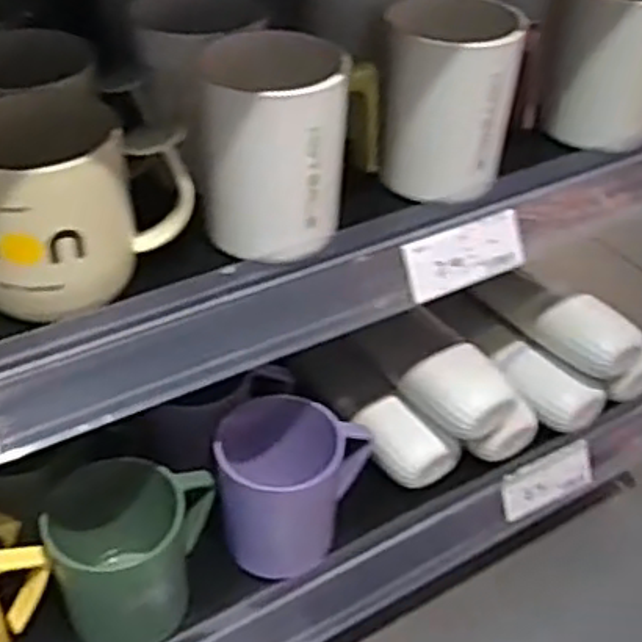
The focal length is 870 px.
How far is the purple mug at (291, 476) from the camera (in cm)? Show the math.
Edges: (289, 394), (289, 579)
Physical span ≈ 12.6 cm
Span in the image = 579 - 394 = 185 px
Depth = focal length · physical span / span in the image = 870 · 12.6 / 185 = 59.3 cm
